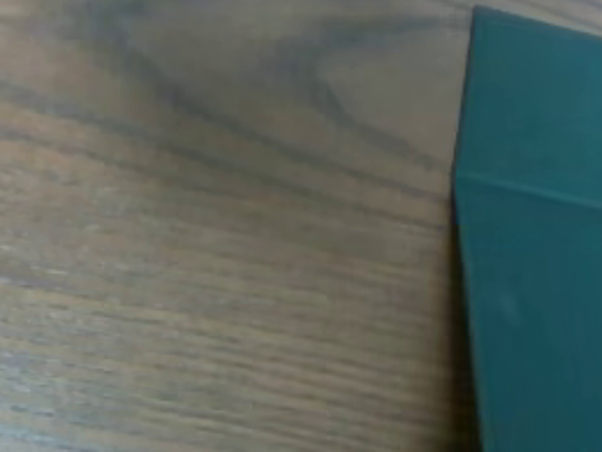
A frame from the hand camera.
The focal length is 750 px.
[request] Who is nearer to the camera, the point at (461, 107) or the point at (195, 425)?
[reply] The point at (195, 425).
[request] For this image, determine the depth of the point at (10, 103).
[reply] About 28.8 centimetres.
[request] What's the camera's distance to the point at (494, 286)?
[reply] About 30.3 centimetres.
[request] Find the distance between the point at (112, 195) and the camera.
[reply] About 29.2 centimetres.
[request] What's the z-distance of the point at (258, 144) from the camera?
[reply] About 31.1 centimetres.
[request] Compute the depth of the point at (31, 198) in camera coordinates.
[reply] About 28.4 centimetres.
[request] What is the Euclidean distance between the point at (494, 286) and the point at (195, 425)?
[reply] About 12.7 centimetres.
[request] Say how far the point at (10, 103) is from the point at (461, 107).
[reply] About 19.0 centimetres.
